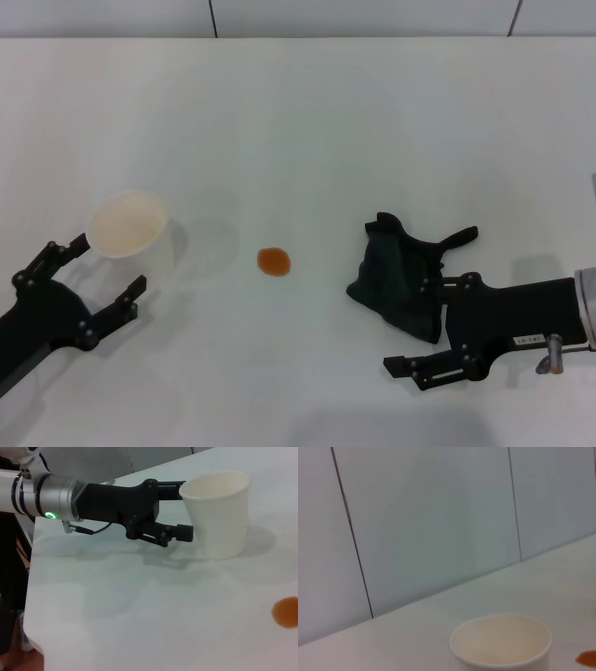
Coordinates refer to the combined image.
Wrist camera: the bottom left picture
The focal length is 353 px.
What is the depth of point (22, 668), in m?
1.332
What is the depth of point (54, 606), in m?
0.395
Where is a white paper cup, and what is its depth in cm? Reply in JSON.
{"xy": [218, 514], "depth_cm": 36.3}
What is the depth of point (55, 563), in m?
0.477
